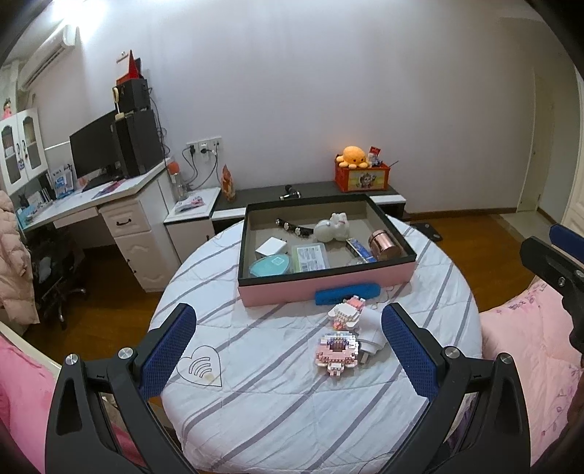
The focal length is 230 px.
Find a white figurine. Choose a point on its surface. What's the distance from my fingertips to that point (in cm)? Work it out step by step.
Where the fingertips would meet: at (285, 298), depth: about 13.1 cm
White figurine: at (335, 228), depth: about 42.1 cm
Ahead = object depth - fingertip depth = 42.1 - 13.1 = 29.0 cm
Right of the fingertips: about 9.4 cm
Down from the fingertips: about -5.7 cm
Straight-line distance = sqrt(ahead^2 + right^2 + down^2) = sqrt(29.0^2 + 9.4^2 + (-5.7)^2) = 31.0 cm
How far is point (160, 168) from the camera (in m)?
1.143
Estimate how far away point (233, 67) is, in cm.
103.5
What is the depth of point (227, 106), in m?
1.181
